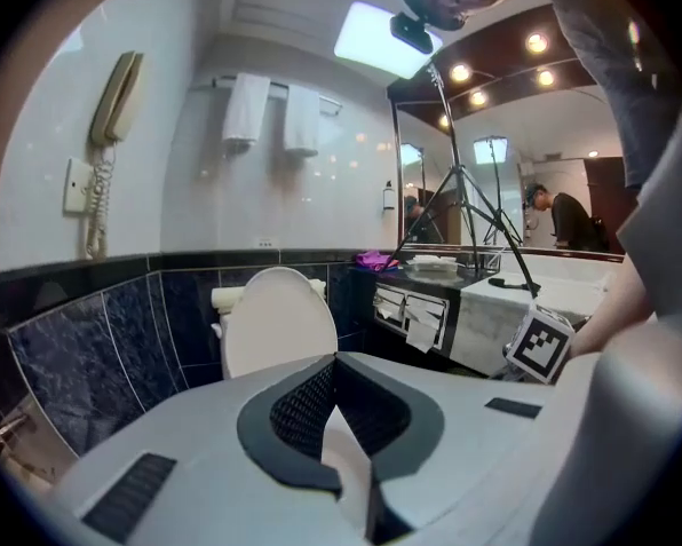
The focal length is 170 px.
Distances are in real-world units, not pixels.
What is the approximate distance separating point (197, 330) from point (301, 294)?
45.7 cm

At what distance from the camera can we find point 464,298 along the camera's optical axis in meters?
0.42

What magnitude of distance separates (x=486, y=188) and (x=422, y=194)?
577 mm

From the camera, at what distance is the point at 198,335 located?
0.54 metres

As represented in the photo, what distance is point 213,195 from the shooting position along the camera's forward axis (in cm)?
51.1

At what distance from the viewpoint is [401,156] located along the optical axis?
94.5 cm

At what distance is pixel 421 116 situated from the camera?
979 millimetres

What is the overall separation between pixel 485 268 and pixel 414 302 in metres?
0.57

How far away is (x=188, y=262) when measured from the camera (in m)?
0.50

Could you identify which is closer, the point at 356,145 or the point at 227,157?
the point at 227,157

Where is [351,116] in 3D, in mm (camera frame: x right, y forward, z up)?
(68, 751, 861)

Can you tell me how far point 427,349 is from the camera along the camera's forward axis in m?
0.52

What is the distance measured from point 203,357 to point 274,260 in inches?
20.13

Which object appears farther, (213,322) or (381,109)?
(381,109)

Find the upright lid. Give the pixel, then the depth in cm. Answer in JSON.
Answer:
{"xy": [279, 321], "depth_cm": 50.3}

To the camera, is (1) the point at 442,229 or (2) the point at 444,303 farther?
(1) the point at 442,229

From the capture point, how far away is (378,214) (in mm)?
918

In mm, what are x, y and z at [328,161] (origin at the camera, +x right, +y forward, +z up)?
(-53, 728, 523)
